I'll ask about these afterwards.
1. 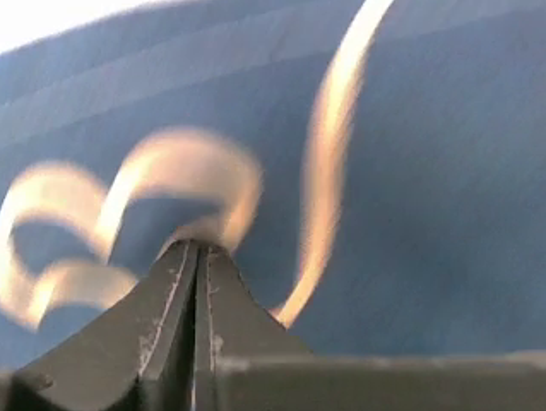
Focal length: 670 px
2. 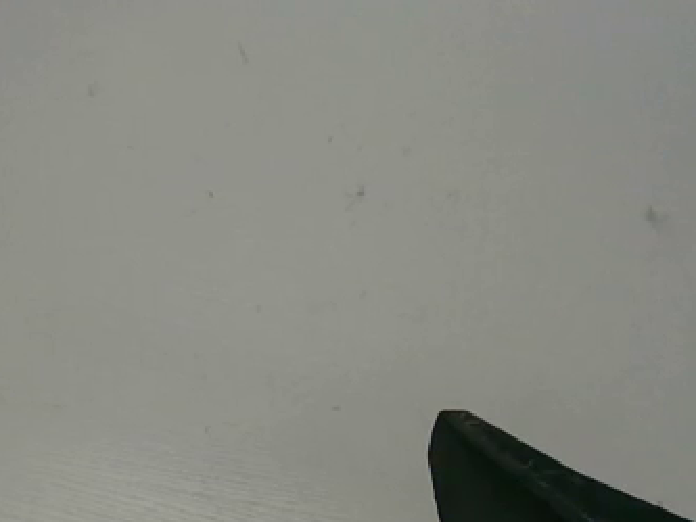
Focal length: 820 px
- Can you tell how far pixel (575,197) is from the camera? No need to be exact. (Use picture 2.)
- 55 centimetres
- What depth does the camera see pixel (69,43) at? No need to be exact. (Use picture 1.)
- 15 centimetres
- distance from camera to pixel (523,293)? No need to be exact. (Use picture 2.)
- 51 centimetres
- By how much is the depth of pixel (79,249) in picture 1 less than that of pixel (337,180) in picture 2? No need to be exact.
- 37 centimetres
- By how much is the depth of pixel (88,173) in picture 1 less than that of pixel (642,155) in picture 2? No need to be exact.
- 42 centimetres
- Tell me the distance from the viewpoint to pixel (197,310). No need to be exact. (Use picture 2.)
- 47 centimetres
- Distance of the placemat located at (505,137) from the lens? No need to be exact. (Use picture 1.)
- 15 centimetres
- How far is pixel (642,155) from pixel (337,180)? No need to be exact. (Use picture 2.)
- 20 centimetres
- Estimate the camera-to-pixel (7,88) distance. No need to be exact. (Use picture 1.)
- 15 centimetres
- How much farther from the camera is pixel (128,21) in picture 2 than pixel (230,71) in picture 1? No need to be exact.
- 41 centimetres
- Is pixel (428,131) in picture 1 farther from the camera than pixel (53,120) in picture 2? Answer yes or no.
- no
